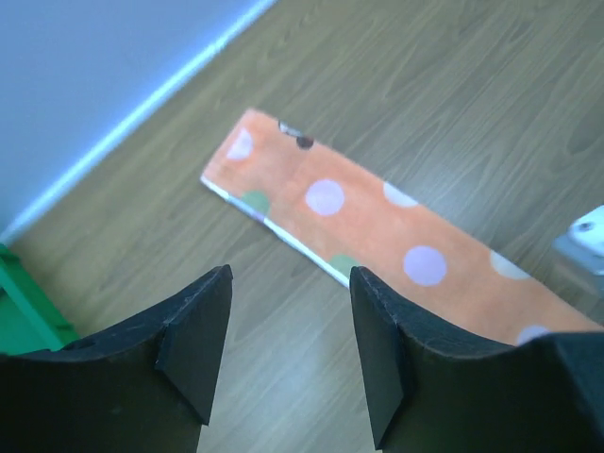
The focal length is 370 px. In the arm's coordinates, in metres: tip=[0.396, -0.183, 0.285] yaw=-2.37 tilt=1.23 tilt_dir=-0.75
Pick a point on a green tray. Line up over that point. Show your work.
Green tray: pixel (30, 316)
Where the gripper would land: (337, 327)
Offset right in the image ≈ -0.318 m
Offset up in the image ≈ 0.011 m
Image right, in the arm's axes = (cos(yaw), sin(yaw)) = (cos(-2.37), sin(-2.37)) = (-0.717, -0.697)
Image up, in the arm's axes = (-sin(yaw), cos(yaw)) = (0.697, -0.717)
Move = offset right · image right + offset up · image up = -0.318 · (-0.717, -0.697) + 0.011 · (0.697, -0.717) = (0.236, 0.214) m
Goal = tip + move = (0.396, -0.183) + (0.236, 0.214) = (0.632, 0.031) m
Length of the move = √(0.236² + 0.214²) = 0.319 m
Lined up to begin with (within 0.02 m)? 0.319 ≥ 0.02, so no
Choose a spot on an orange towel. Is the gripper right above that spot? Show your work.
Orange towel: pixel (332, 209)
Where the gripper would land: (337, 327)
Offset right in the image ≈ 0.000 m
Offset up in the image ≈ 0.134 m
Image right, in the arm's axes = (cos(yaw), sin(yaw)) = (cos(-2.37), sin(-2.37)) = (-0.717, -0.697)
Image up, in the arm's axes = (-sin(yaw), cos(yaw)) = (0.697, -0.717)
Move = offset right · image right + offset up · image up = 0.000 · (-0.717, -0.697) + 0.134 · (0.697, -0.717) = (0.093, -0.096) m
Goal = tip + move = (0.396, -0.183) + (0.093, -0.096) = (0.489, -0.279) m
Length of the move = √(0.093² + (-0.096)²) = 0.134 m
Lined up (within 0.02 m)? 0.134 ≥ 0.02, so no
